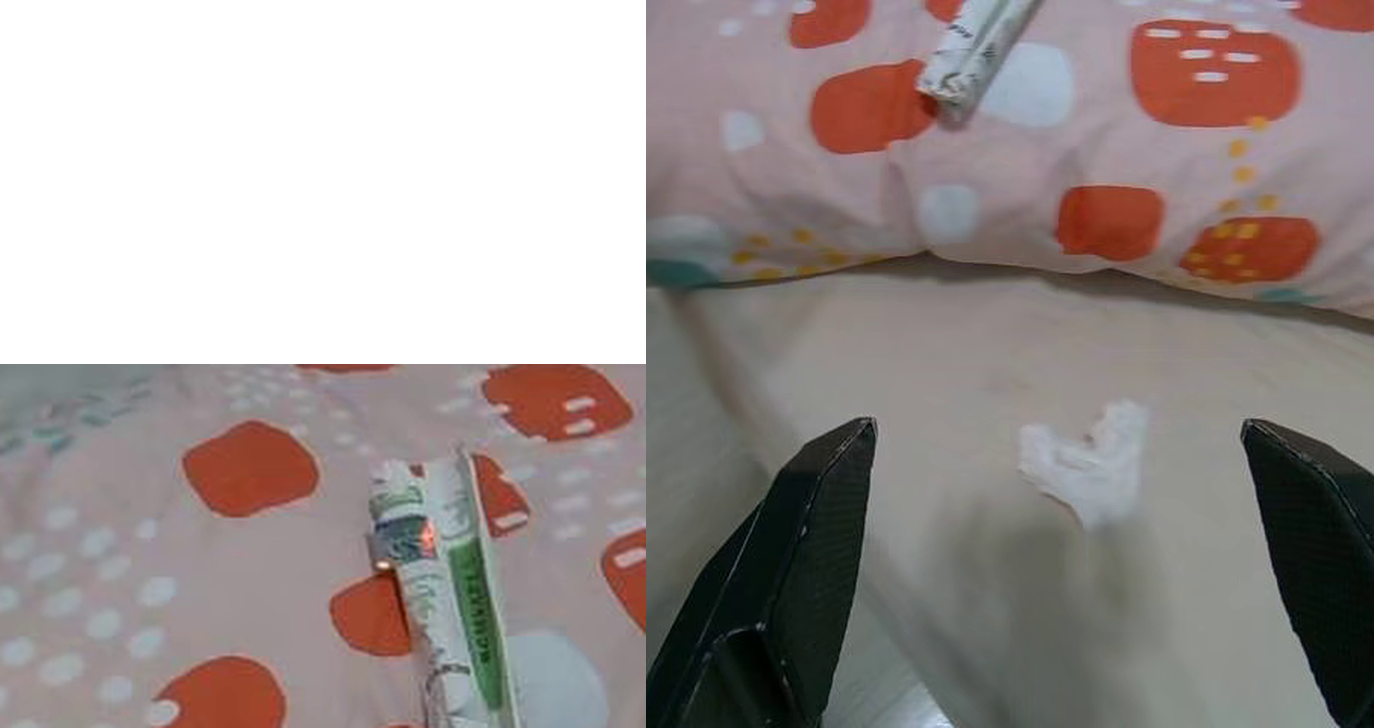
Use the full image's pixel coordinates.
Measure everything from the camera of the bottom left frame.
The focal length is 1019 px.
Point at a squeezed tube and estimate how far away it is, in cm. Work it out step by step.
Pixel: (454, 610)
Edge pixels: (409, 627), (501, 607)
Span in the image = √((501 − 409)² + (627 − 607)²) = 94 px
Actual span ≈ 3.5 cm
Depth = focal length × actual span ÷ span in the image = 1019 × 3.5 ÷ 94 = 37.9 cm
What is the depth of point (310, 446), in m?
0.455
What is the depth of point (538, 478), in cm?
45.0
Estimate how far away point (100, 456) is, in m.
0.453
